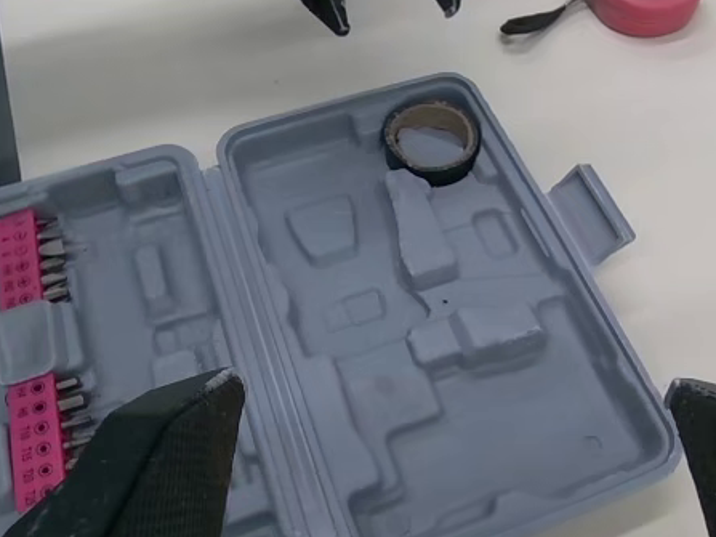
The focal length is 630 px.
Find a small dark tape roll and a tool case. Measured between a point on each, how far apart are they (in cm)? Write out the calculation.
Small dark tape roll: at (441, 116), depth ≈ 28.2 cm
Tool case: at (452, 396), depth ≈ 22.9 cm
Gap across the image ≈ 12.2 cm
Depth gap = 28.2 - 22.9 = 5.3 cm
Distance = √(gap across the image² + depth gap²) = √(12.2² + 5.3²) = 13.3 cm
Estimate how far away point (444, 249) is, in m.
0.250
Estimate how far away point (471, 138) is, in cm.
27.4
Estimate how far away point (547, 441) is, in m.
0.223
